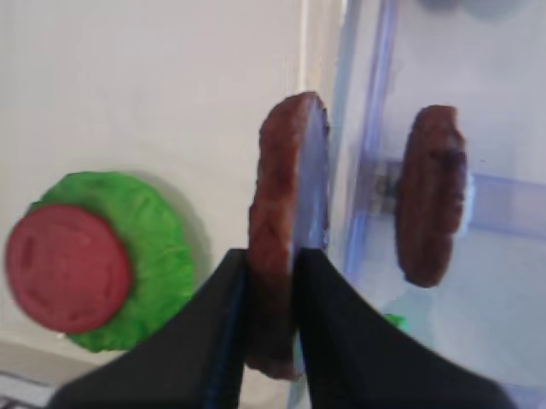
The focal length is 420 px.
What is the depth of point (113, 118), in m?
0.283
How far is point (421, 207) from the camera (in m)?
0.176
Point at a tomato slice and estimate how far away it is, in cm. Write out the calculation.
Pixel: (66, 262)
Edges: (42, 207), (92, 329)
Apparent size = √((92 - 42)² + (329 - 207)²) = 132 px
True size ≈ 8.3 cm
Depth = focal length · true size / apparent size = 420 · 8.3 / 132 = 26.4 cm
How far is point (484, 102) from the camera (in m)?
0.253
